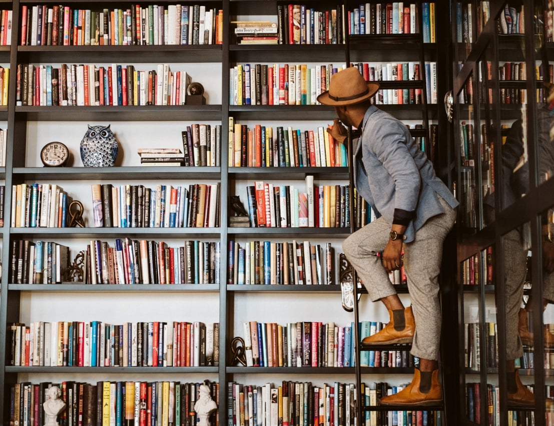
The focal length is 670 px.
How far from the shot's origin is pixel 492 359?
2.56 metres

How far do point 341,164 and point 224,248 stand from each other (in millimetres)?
783

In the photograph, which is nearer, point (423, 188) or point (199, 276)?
point (423, 188)

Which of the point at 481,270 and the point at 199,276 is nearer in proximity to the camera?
the point at 481,270

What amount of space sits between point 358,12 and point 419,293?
1.74m

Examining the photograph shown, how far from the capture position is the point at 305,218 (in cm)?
363

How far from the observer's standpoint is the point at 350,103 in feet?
9.39

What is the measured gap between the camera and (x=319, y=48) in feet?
12.1

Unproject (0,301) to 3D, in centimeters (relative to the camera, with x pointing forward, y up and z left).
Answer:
(358, -47, 147)

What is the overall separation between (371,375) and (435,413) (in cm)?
41

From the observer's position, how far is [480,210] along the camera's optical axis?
2.76 meters

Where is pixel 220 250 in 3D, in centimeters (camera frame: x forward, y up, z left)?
(357, -20, 30)

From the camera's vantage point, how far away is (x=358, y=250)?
284 cm

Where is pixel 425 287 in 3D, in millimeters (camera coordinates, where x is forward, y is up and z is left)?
(2771, -306, -613)

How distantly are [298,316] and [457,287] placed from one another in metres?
0.93

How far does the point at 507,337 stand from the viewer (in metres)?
2.31

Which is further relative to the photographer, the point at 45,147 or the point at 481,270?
the point at 45,147

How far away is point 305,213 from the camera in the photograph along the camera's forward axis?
11.9 feet

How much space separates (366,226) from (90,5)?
2172 mm

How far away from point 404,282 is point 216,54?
5.42 ft

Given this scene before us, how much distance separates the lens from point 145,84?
3.76m
